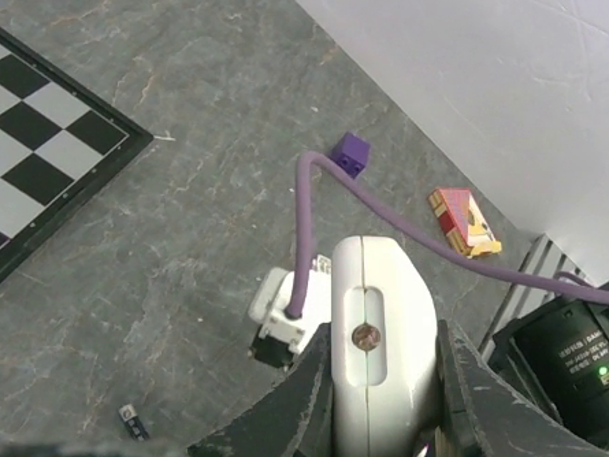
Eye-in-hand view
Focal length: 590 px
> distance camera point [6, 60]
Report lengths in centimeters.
51.6 centimeters
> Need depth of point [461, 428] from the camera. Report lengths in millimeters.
82 millimeters
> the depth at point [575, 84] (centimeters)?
71.7 centimeters
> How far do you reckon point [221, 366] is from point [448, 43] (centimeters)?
53.8 centimeters
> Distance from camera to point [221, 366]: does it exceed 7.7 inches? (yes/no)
yes
